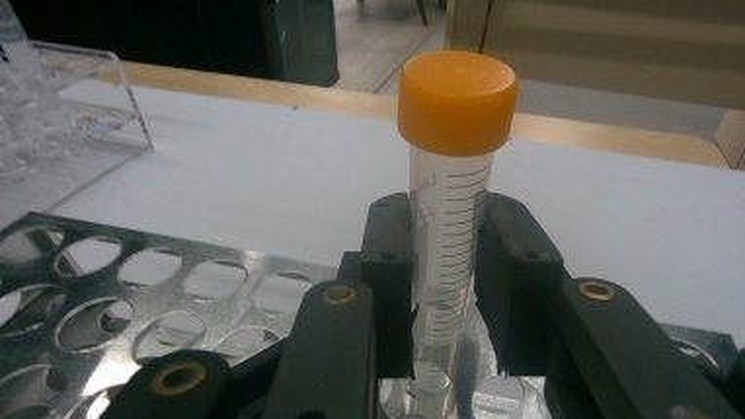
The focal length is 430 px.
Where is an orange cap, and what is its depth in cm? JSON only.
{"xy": [457, 84], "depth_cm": 6.1}
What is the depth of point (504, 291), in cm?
7.8
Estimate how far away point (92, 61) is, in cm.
28.7
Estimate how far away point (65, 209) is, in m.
0.27
